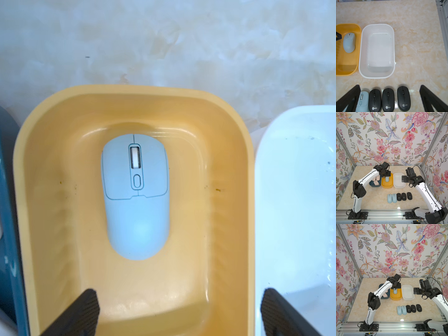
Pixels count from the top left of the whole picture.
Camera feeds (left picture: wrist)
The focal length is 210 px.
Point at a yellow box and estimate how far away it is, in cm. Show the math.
Location: (131, 88)
Edges: (19, 229), (253, 229)
Size in pixels = 253 - 19 = 234 px
True size ≈ 16.2 cm
Depth = focal length × true size / size in pixels = 210 × 16.2 / 234 = 14.5 cm
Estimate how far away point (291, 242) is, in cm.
25.7
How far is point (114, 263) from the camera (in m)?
0.21
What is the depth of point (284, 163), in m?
0.24
